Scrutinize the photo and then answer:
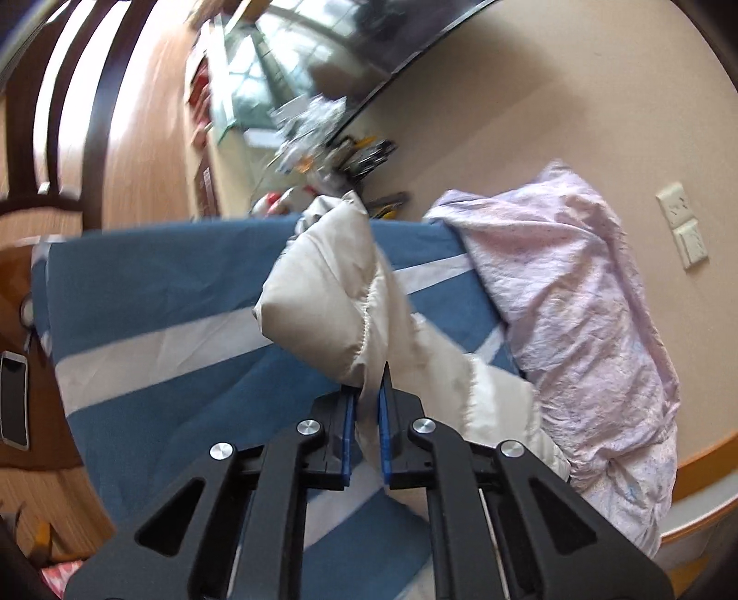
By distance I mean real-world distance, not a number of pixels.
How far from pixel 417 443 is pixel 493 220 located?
1.387ft

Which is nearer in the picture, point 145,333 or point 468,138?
point 145,333

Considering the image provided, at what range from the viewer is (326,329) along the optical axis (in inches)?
3.97

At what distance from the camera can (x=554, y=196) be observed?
0.401 m

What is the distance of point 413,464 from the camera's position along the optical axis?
0.066 meters

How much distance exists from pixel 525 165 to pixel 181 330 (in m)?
0.690

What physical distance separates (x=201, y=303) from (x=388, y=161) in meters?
0.736

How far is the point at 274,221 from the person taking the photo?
8.82 inches

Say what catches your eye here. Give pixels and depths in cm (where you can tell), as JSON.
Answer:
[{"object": "phone", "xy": [13, 399]}, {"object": "beige wall", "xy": [576, 91]}, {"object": "cluttered desk", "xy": [305, 138], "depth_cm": 61.3}]

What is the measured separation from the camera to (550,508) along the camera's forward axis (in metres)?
0.045

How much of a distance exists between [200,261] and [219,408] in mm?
98

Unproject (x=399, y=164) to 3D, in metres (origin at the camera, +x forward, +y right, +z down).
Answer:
(0.735, 0.090, -0.383)

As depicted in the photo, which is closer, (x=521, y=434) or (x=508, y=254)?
(x=521, y=434)

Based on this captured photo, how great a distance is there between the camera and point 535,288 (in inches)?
15.25

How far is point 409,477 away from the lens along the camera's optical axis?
0.211 ft

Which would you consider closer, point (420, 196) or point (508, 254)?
point (508, 254)

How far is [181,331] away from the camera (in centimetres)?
14.5

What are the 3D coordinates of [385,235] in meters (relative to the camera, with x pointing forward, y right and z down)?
(0.318, 0.020, -0.074)
